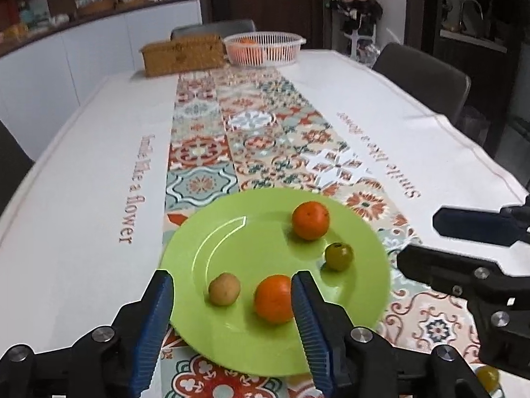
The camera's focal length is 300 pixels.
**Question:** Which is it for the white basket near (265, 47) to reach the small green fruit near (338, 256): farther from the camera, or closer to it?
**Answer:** Closer.

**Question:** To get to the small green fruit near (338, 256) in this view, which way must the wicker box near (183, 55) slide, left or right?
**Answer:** Right.

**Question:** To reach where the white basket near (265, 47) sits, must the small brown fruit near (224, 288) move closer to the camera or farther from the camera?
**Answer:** Farther.

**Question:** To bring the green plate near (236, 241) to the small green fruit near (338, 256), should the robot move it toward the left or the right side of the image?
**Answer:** Right.

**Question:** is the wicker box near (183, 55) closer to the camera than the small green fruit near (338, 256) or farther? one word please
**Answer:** Farther.

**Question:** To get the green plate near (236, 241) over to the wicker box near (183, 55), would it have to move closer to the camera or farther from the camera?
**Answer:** Farther.

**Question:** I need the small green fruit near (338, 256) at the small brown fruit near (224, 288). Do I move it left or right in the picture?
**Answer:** Left.

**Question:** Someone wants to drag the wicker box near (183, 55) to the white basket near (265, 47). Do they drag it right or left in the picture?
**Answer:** Right.

